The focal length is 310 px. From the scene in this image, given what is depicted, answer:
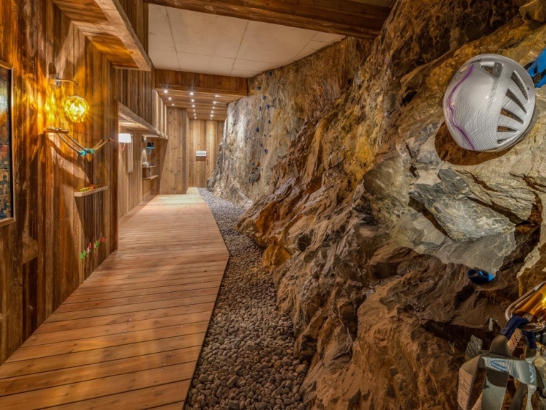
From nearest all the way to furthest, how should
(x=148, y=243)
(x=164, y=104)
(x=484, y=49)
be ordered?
(x=484, y=49) → (x=148, y=243) → (x=164, y=104)

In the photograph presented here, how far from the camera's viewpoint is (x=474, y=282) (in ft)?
4.78

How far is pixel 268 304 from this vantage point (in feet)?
11.3

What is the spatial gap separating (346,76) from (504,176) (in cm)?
442

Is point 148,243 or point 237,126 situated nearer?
point 148,243

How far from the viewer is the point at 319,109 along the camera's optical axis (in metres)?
6.30

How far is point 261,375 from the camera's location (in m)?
2.41

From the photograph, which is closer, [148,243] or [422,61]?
[422,61]

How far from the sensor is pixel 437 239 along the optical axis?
1.97 meters

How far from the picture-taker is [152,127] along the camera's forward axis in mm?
7545

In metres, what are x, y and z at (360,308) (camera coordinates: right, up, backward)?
(0.59, -0.69, -2.03)

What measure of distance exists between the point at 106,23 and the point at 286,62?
4.64m

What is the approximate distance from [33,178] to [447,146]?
3001 mm

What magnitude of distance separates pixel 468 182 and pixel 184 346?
2404 millimetres

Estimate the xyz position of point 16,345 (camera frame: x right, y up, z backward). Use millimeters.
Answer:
(-1899, -1042, -2449)

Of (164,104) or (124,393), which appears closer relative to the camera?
(124,393)

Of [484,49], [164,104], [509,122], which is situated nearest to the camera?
[509,122]

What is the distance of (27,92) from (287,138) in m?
5.52

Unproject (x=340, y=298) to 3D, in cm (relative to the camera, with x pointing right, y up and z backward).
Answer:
(53, -71, -235)

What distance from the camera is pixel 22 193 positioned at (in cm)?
240

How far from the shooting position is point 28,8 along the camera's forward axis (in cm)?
234

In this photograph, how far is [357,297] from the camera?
2195 mm

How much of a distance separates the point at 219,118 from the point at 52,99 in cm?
1174
